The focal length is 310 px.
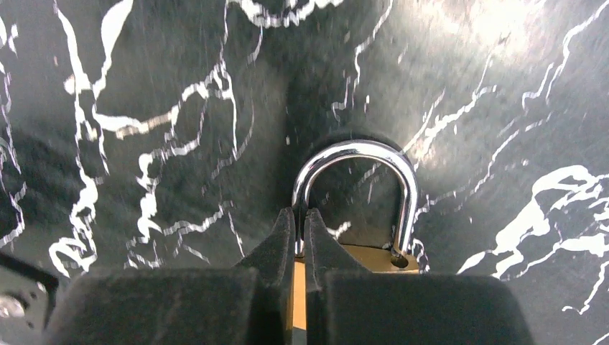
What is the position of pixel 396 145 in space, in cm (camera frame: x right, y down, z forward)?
(3.8, -1.3, 13.0)

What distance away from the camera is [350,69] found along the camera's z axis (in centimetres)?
11.8

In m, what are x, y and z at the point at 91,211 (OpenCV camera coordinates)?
(-0.120, 0.020, 0.173)

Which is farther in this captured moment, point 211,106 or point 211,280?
point 211,106

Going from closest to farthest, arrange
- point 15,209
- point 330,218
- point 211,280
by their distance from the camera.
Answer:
1. point 211,280
2. point 330,218
3. point 15,209

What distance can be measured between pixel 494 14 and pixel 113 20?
140mm

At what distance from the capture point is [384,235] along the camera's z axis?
0.154 meters

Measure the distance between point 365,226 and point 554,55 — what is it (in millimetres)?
99

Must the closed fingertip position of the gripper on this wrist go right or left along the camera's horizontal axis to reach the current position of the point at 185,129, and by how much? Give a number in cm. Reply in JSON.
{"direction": "left", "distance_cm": 4.6}

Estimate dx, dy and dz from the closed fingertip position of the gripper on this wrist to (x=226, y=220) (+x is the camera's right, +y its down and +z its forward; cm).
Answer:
(-3.3, 0.6, 1.3)

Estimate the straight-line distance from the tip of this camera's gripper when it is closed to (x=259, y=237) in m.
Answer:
0.028

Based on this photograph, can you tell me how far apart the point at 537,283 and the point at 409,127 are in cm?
11.0

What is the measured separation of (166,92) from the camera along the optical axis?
0.435 ft

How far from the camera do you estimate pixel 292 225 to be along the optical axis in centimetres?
12.3

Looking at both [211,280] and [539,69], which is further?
[539,69]

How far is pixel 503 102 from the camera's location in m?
0.116

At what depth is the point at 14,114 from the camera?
14.9 centimetres

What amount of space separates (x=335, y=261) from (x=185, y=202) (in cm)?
10.3

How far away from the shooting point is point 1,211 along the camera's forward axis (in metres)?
0.183

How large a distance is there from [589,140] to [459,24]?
0.229 ft

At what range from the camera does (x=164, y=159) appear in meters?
0.149

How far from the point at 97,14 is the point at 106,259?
5.54 inches

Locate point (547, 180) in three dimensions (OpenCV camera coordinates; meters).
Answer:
(0.101, 0.002, 0.129)

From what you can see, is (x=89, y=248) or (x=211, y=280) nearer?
(x=211, y=280)

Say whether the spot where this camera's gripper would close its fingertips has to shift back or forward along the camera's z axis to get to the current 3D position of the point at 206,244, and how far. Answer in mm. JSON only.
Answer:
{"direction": "forward", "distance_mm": 24}

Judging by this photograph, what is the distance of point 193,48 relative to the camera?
4.81 inches

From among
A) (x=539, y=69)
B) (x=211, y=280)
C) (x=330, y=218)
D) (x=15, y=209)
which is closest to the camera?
(x=211, y=280)
